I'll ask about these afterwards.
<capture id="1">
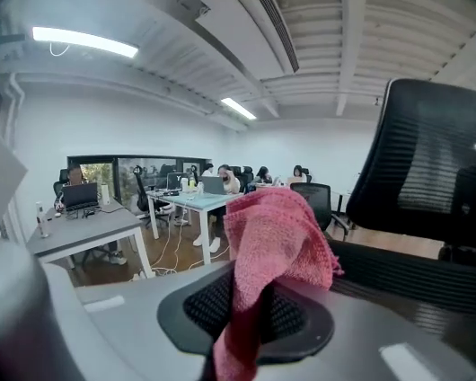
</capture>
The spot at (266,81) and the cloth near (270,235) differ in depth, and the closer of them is the cloth near (270,235).
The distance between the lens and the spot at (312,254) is 0.08m.
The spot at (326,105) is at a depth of 2.74m.
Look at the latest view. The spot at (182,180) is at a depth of 1.77m.
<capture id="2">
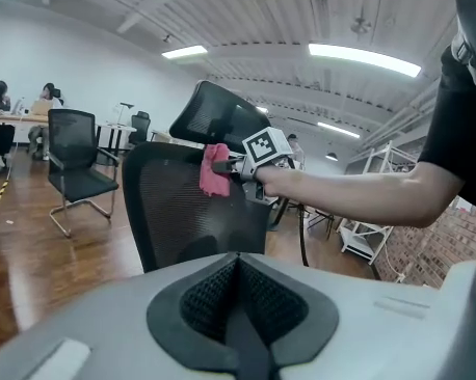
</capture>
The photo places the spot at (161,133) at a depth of 3.34m.
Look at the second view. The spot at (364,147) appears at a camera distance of 3.77m.
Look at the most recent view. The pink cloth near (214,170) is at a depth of 0.39m.
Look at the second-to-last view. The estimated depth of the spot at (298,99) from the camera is 2.78m.
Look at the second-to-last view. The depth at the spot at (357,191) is 0.08m.
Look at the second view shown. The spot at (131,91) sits 2.65m from the camera.
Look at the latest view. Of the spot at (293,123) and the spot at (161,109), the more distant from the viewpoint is the spot at (293,123).
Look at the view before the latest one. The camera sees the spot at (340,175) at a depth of 2.74m.
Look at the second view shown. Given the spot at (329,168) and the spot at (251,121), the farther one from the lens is the spot at (329,168).
